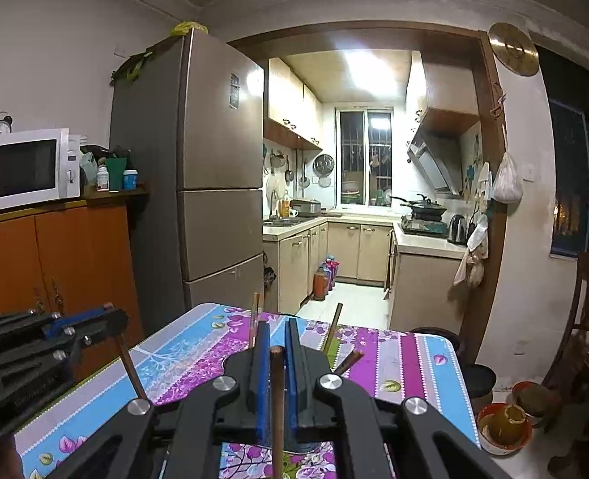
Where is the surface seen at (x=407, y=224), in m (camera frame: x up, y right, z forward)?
(0.135, 0.933, 2.148)

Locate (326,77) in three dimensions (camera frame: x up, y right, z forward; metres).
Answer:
(1.724, 0.360, 2.551)

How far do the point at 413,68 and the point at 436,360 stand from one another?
2.179 meters

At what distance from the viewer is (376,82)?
8.343 feet

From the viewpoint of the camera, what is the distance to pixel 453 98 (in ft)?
4.369

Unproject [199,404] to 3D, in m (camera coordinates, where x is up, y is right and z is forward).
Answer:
(-0.045, -0.026, 0.062)

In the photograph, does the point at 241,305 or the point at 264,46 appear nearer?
the point at 241,305

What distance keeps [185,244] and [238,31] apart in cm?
149.1

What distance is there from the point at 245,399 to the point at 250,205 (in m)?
1.288

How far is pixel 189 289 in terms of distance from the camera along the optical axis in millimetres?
984

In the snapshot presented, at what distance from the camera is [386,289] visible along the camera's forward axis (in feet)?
9.644

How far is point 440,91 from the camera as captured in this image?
135.2 cm

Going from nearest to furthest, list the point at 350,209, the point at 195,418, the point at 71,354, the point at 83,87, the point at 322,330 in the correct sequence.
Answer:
1. the point at 195,418
2. the point at 71,354
3. the point at 322,330
4. the point at 83,87
5. the point at 350,209

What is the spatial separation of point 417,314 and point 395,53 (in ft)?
6.831

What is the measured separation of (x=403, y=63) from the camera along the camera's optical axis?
1.978m

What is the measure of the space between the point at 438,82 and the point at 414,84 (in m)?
0.562

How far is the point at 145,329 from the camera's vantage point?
1149 millimetres

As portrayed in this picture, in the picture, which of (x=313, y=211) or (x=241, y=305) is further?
(x=313, y=211)

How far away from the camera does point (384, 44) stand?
4.334 ft

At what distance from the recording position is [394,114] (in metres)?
3.202

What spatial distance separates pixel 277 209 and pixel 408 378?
271.8 centimetres

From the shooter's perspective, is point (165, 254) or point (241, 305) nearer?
point (165, 254)

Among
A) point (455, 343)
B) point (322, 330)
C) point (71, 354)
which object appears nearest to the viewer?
point (71, 354)
